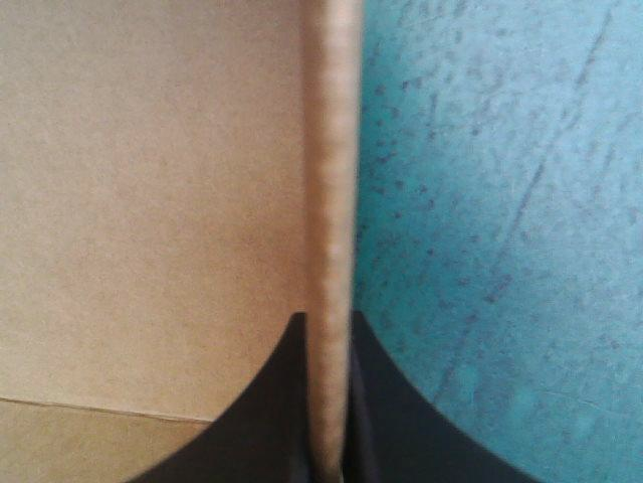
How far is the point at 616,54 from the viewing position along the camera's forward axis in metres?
0.171

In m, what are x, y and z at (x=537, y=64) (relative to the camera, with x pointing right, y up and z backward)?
(0.076, 0.054, -0.177)

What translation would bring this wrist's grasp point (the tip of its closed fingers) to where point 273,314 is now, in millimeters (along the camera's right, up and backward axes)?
(-19, -5, -68)

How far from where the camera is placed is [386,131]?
19.1cm

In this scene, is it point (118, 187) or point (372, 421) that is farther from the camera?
point (118, 187)

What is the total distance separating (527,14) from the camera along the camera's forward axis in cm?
17.6

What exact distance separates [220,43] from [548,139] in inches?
4.68

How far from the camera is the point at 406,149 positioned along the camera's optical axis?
190mm

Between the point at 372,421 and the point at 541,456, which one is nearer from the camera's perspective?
the point at 372,421

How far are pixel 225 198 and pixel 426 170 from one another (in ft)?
0.249

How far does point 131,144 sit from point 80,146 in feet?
0.064

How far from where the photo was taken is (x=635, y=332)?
17.6 centimetres

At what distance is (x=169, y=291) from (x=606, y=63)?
0.581ft

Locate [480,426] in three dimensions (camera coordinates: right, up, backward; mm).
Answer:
(61, -79, -191)

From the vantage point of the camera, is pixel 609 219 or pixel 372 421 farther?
pixel 609 219

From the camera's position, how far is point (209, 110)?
0.173 metres

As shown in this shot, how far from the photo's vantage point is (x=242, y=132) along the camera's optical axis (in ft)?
0.572

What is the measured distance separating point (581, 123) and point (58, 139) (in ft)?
0.613

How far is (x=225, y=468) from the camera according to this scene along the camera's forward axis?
0.201ft

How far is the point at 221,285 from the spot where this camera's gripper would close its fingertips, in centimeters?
7.8

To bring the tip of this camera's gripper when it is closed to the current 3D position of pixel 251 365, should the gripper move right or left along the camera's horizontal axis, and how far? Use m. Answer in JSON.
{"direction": "left", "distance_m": 0.028}

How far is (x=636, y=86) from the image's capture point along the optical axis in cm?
17.0

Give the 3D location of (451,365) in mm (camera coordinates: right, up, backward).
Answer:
(50, -57, -192)

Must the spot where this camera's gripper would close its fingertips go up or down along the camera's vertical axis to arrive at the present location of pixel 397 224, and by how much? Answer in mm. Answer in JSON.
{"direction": "up", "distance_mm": 30}
